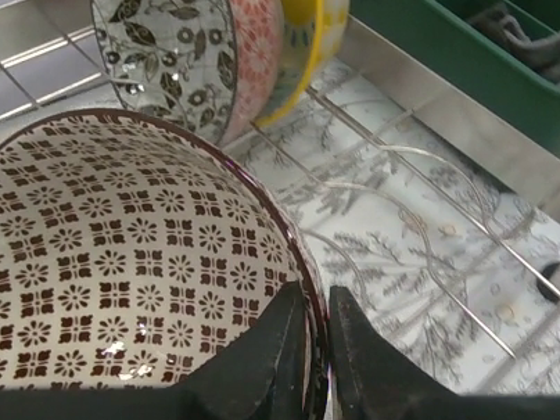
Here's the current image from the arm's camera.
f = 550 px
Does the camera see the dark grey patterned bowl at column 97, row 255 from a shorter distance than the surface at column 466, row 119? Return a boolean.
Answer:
True
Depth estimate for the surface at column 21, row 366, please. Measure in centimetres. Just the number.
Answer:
17.4
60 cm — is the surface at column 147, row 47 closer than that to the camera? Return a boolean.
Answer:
True
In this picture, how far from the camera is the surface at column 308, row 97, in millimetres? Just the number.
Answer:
357
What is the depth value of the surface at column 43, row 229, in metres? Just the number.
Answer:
0.179
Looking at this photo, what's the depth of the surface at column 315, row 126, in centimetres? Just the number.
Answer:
34.2
